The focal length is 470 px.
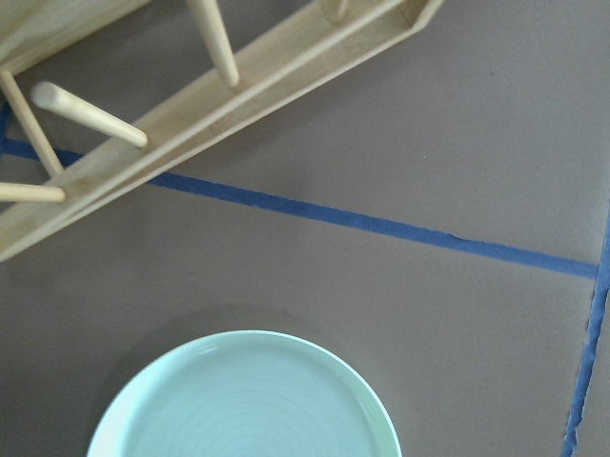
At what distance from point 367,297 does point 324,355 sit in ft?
0.150

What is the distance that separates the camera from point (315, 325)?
301 mm

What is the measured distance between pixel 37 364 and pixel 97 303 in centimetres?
5.5

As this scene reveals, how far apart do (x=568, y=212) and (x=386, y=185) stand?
121 millimetres

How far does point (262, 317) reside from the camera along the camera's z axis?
0.985 ft

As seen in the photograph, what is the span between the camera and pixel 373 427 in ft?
0.957

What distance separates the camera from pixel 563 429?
0.976 feet

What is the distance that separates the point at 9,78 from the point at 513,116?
32.0cm

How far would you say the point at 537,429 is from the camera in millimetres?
297

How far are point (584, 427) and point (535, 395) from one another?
0.127ft

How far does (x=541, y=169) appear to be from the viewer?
0.305m

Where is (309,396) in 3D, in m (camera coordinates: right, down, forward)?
(-0.023, 0.107, 0.296)

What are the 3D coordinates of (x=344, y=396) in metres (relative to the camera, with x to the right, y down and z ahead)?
(-0.001, 0.106, 0.294)

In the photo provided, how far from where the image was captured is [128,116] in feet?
0.977

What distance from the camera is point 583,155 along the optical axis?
306 mm

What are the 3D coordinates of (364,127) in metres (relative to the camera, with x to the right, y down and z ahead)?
(0.012, -0.067, 0.303)

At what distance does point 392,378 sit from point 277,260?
10.6cm

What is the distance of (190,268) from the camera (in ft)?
0.985
